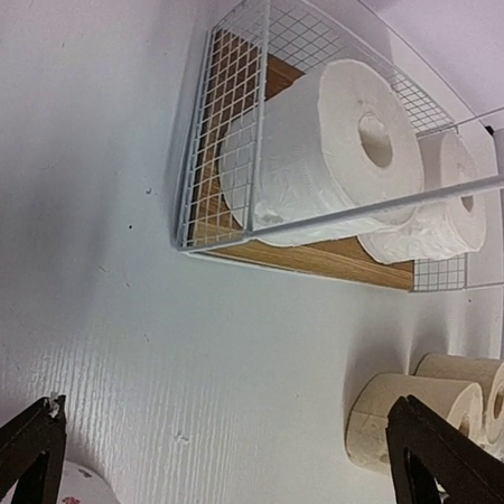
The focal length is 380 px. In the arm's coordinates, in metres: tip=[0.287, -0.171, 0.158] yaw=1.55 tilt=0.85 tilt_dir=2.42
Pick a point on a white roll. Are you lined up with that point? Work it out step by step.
White roll: at (339, 146)
Spot straight below the gripper: (79, 349)
Offset right in the picture: about 0.100 m
Offset up in the picture: about 0.114 m
Picture right, in the arm's axes = (cos(yaw), sin(yaw)) = (cos(1.55), sin(1.55)) = (0.021, 1.000)
Picture up, in the arm's axes = (-sin(yaw), cos(yaw)) = (-1.000, 0.021)
Move = offset right * picture right + offset up * picture up = 0.100 * (0.021, 1.000) + 0.114 * (-1.000, 0.021) = (-0.112, 0.102) m
Goal = tip + move = (0.287, -0.171) + (-0.112, 0.102) = (0.175, -0.069) m
Distance to move = sqrt((-0.112)^2 + 0.102^2) = 0.151 m
Lined up (within 0.02 m)? 0.151 >= 0.02, so no
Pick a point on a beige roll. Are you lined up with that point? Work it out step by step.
Beige roll: at (456, 400)
Spot straight below the gripper: (79, 349)
Offset right in the picture: about 0.273 m
Offset up in the picture: about -0.064 m
Picture right, in the arm's axes = (cos(yaw), sin(yaw)) = (cos(1.55), sin(1.55)) = (0.021, 1.000)
Picture up, in the arm's axes = (-sin(yaw), cos(yaw)) = (-1.000, 0.021)
Move = offset right * picture right + offset up * picture up = 0.273 * (0.021, 1.000) + (-0.064) * (-1.000, 0.021) = (0.070, 0.272) m
Goal = tip + move = (0.287, -0.171) + (0.070, 0.272) = (0.357, 0.101) m
Distance to move = sqrt(0.070^2 + 0.272^2) = 0.281 m
Lined up (within 0.02 m)? 0.281 >= 0.02, so no
